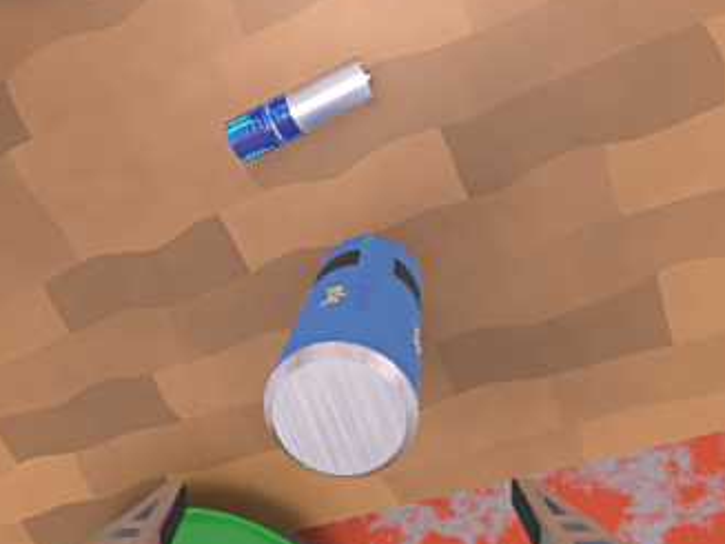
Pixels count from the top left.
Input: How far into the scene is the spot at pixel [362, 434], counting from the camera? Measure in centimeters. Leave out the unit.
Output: 21.2
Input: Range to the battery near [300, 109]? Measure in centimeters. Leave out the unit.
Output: 29.1
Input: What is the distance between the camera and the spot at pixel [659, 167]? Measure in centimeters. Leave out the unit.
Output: 30.6
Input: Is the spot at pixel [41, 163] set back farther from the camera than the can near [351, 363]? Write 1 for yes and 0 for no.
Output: 1
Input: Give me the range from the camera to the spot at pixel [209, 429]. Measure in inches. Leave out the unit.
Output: 14.9
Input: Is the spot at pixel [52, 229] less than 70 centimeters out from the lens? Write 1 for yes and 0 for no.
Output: 1
